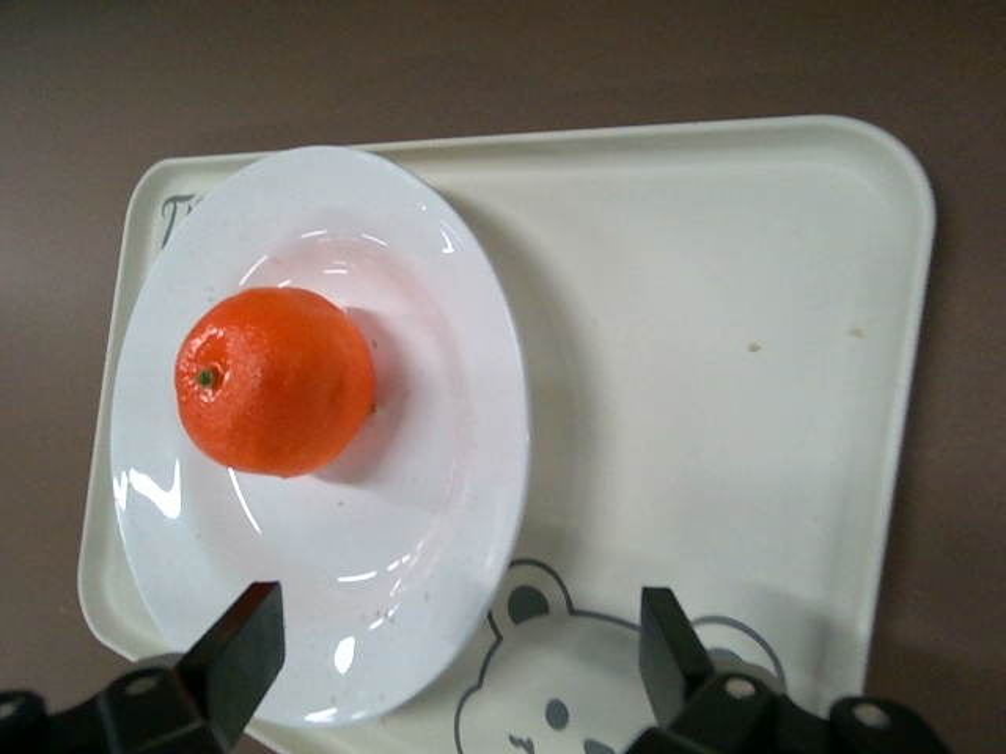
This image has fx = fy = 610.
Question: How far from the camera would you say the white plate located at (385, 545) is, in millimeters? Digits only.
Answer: 255

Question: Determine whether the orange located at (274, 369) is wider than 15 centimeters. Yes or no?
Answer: no

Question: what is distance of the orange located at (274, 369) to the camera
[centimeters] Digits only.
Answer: 20.9

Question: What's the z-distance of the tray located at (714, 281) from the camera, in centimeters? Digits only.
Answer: 19.8

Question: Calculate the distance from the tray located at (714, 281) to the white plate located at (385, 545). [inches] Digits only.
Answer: 6.6

